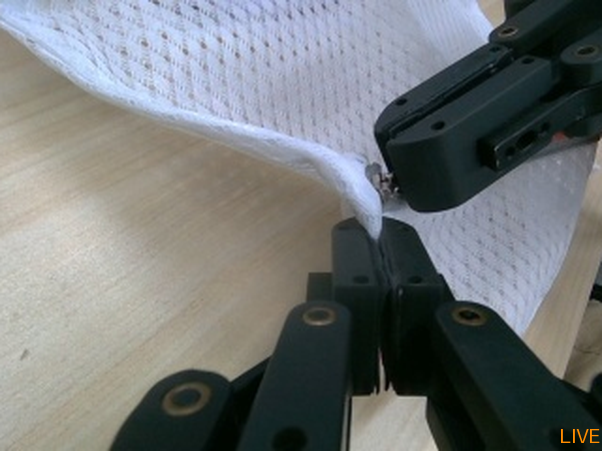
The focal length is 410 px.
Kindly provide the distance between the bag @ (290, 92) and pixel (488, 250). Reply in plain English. It comes to 103 mm.
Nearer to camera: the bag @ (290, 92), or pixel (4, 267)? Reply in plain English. It looks like pixel (4, 267) is nearer.
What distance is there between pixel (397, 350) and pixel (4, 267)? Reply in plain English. Roughly 102 mm.
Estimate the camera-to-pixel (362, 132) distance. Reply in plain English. Roughly 182 mm from the viewpoint.
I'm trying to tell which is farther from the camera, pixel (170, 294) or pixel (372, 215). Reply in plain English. The more distant is pixel (170, 294).
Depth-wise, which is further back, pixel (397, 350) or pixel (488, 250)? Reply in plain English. It would be pixel (488, 250).
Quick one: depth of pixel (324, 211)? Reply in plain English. I'd estimate 166 mm.
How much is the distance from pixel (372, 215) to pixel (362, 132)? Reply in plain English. Around 100 mm, point to point.
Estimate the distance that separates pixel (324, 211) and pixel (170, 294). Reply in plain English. They're about 68 mm apart.
